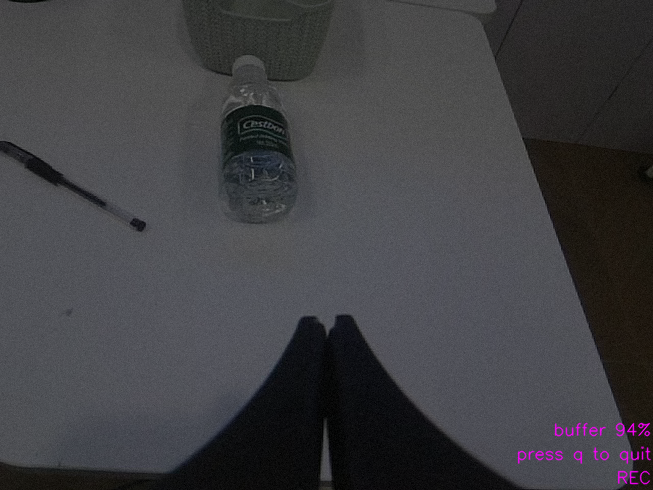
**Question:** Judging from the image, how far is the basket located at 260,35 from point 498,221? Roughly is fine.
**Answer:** approximately 284 millimetres

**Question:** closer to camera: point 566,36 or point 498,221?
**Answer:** point 498,221

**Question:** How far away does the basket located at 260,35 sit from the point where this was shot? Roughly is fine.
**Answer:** approximately 482 millimetres

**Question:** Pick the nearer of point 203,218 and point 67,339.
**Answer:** point 67,339

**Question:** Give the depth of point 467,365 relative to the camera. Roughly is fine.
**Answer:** approximately 367 millimetres

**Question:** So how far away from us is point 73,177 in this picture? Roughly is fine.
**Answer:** approximately 417 millimetres

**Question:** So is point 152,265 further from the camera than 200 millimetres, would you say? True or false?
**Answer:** true

